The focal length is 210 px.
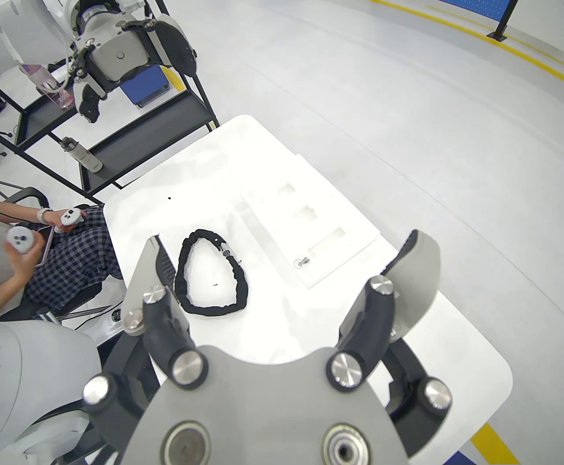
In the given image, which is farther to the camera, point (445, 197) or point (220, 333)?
point (445, 197)

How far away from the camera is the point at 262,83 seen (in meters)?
1.73

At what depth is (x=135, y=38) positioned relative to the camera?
0.705 ft

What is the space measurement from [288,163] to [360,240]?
28.1cm

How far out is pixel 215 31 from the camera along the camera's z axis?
2.26 metres

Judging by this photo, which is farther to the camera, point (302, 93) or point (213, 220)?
point (302, 93)

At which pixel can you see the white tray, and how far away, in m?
(357, 224), 0.487 m

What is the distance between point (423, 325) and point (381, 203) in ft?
2.81

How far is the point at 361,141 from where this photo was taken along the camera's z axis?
1.34 m

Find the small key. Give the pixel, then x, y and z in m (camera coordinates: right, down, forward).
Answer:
(304, 261), at (0.061, 0.081, 0.467)

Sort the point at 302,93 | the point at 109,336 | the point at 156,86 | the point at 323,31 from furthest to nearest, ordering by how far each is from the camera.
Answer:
the point at 323,31 > the point at 156,86 > the point at 302,93 > the point at 109,336

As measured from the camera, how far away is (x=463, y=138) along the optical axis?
4.100ft

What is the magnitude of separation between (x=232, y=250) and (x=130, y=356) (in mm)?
474

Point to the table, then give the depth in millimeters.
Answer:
(220, 167), 667 millimeters

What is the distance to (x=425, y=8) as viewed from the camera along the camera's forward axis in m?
1.97

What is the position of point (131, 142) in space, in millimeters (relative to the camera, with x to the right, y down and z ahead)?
(-760, -436, 1079)

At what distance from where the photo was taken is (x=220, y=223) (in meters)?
0.58

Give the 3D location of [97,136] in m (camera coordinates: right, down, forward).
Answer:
(-1.620, -0.806, 1.818)

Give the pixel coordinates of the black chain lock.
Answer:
[211, 309]

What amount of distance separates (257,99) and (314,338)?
5.753ft

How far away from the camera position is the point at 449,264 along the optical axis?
97.5 cm
